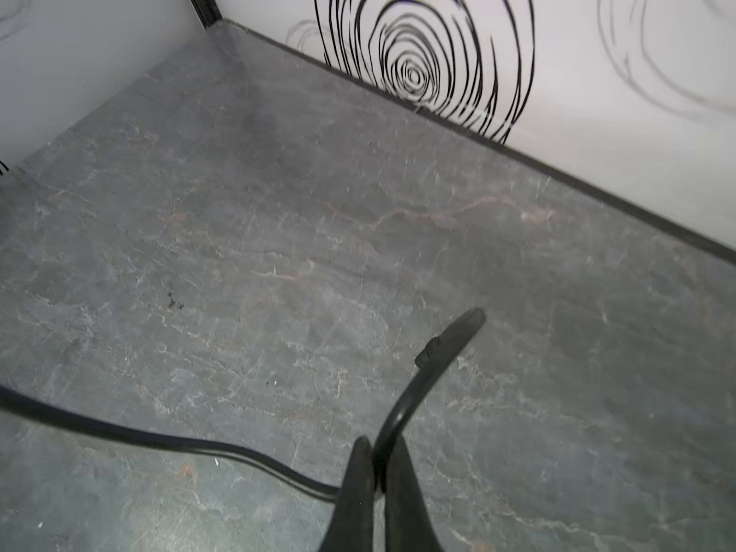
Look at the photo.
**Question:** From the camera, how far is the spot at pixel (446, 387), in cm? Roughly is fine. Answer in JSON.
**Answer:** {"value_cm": 27}

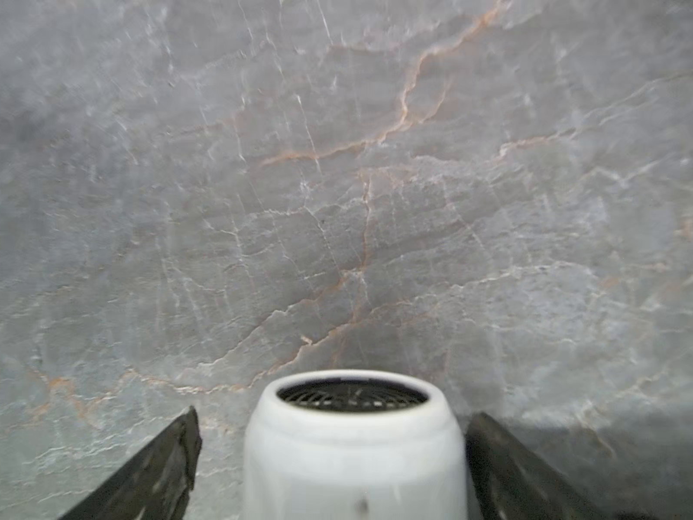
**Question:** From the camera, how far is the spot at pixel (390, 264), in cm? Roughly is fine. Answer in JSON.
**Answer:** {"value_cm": 15}

